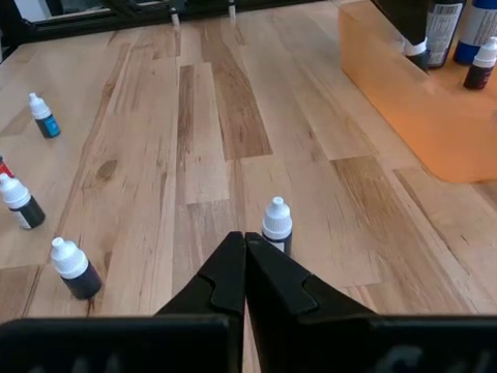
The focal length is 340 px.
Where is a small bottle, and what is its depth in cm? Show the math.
Pixel: (77, 270)
Opposite edges: (60, 276), (86, 258)
Size in pixels = √((86 - 60)² + (276 - 258)²) = 32 px
True size ≈ 1.8 cm
Distance from the camera = focal length × true size / size in pixels = 340 × 1.8 / 32 = 19.1 cm
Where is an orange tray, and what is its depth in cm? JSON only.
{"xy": [472, 140], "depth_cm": 22.7}
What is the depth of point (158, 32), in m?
0.605
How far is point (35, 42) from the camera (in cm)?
64.7
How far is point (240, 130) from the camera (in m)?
0.337
